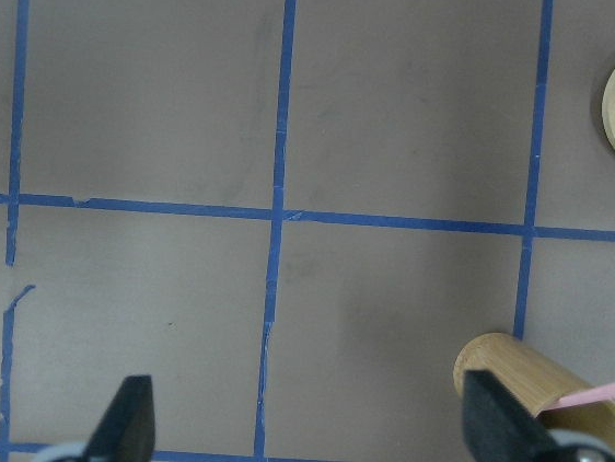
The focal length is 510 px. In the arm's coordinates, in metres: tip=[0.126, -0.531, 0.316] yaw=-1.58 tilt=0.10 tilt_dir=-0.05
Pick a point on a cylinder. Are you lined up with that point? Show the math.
Cylinder: pixel (535, 379)
Spot straight below the gripper: (280, 262)
Gap right in the image: about 0.191 m
Gap up in the image: about -0.081 m
Image right, in the arm's axes = (cos(yaw), sin(yaw)) = (cos(-1.58), sin(-1.58)) = (-0.009, -1.000)
Image up, in the arm's axes = (-sin(yaw), cos(yaw)) = (1.000, -0.009)
Move = gap right * image right + gap up * image up = 0.191 * (-0.009, -1.000) + (-0.081) * (1.000, -0.009) = (-0.083, -0.190) m
New position = tip + move = (0.126, -0.531) + (-0.083, -0.190) = (0.043, -0.721) m
Length of the move = sqrt((-0.083)^2 + (-0.190)^2) = 0.207 m
Lined up (within 0.02 m)? 0.207 >= 0.02, so no
